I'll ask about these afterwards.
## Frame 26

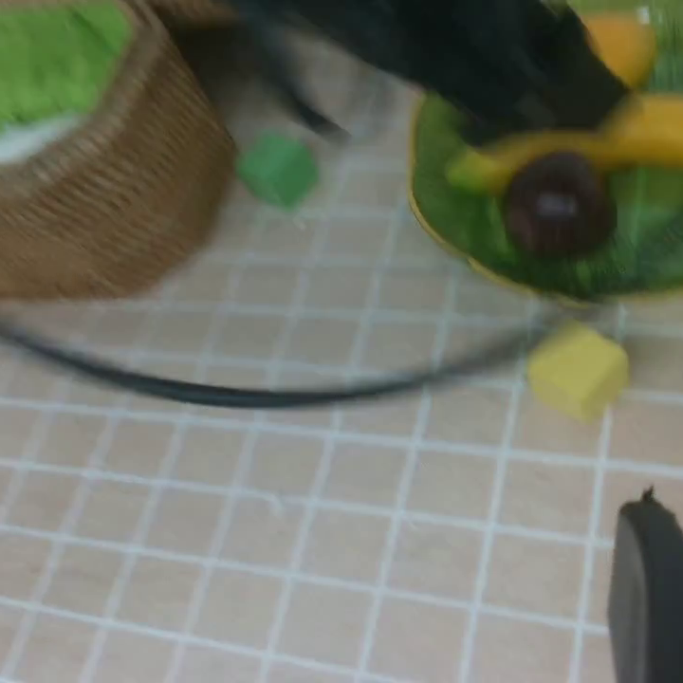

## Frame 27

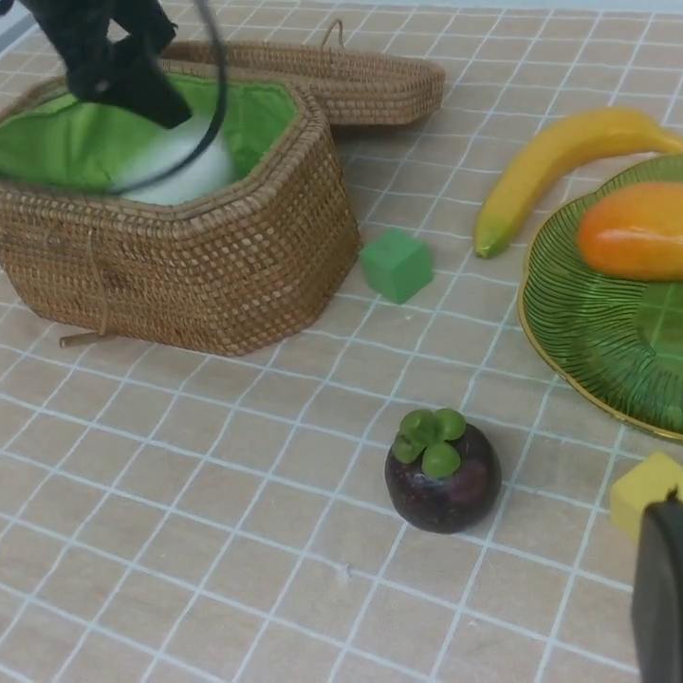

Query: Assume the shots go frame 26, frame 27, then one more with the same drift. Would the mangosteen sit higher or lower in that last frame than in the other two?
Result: Lower
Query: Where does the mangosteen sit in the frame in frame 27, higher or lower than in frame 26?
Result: Lower
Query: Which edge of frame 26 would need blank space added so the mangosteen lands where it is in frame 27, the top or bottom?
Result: Top
